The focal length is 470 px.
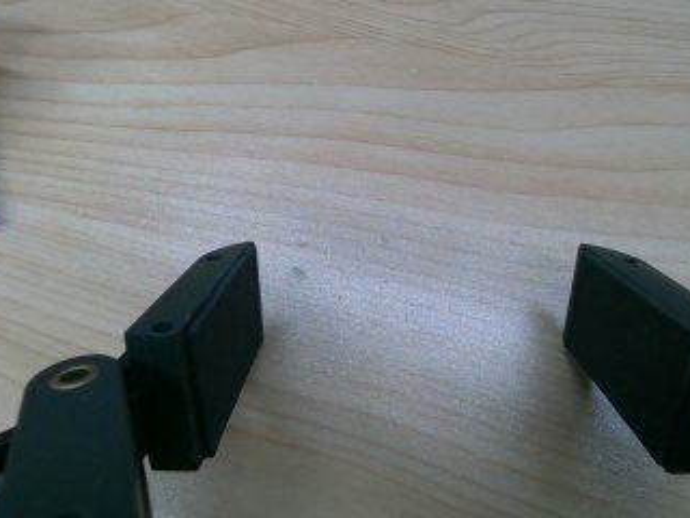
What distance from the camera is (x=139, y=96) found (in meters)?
0.144

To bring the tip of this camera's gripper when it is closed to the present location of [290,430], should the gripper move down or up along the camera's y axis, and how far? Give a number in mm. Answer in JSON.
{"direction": "down", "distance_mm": 28}

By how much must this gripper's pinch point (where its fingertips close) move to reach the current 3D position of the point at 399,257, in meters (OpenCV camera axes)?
(-0.003, -0.007, 0.001)

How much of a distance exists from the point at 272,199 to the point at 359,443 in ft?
0.209

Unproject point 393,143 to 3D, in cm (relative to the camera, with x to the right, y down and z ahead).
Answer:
(1.4, -3.2, 13.0)

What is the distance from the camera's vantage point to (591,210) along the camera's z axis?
11.6 centimetres

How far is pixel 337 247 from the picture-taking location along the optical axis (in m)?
0.115

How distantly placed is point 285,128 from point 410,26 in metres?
0.059

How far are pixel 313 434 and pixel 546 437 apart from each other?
0.154 feet

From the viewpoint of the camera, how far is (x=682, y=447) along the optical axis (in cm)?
6.2

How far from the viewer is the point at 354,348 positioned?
103mm

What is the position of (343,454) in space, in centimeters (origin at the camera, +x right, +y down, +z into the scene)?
(0.0, 3.9, 9.3)

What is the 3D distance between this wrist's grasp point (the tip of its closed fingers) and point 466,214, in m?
0.024

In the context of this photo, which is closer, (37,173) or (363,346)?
(363,346)

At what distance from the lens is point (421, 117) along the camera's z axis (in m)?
0.134

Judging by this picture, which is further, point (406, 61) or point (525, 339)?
point (406, 61)

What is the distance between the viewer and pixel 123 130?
138 millimetres

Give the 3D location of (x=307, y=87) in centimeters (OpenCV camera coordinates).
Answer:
(-1.1, -5.2, 14.2)

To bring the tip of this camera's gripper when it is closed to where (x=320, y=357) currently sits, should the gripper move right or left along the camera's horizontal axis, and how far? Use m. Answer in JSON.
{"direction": "left", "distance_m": 0.022}

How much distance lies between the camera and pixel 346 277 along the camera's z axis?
111mm

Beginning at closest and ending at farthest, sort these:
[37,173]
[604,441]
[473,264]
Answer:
[604,441], [473,264], [37,173]

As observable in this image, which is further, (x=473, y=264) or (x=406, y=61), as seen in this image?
(x=406, y=61)

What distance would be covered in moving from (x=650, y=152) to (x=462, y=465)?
99mm

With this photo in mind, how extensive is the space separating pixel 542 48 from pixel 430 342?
4.18 inches

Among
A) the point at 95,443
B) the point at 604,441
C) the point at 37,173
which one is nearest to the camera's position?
the point at 95,443

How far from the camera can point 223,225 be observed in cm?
12.0

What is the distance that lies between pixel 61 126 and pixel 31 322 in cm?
6.1
